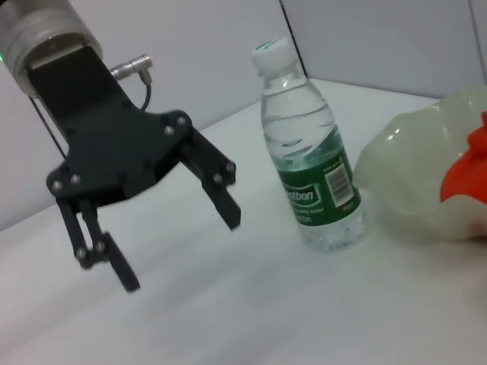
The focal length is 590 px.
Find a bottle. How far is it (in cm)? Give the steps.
Position in the image: (309, 150)
Opposite edges: (265, 43), (346, 245)
Size in the image = sqrt((346 - 265)**2 + (245 - 43)**2) = 218 px
Actual size ~ 17.7 cm
Distance from the camera = focal length * actual size / size in the image = 590 * 17.7 / 218 = 47.9 cm
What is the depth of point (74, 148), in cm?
35.1
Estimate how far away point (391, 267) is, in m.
0.453
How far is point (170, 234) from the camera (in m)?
0.639
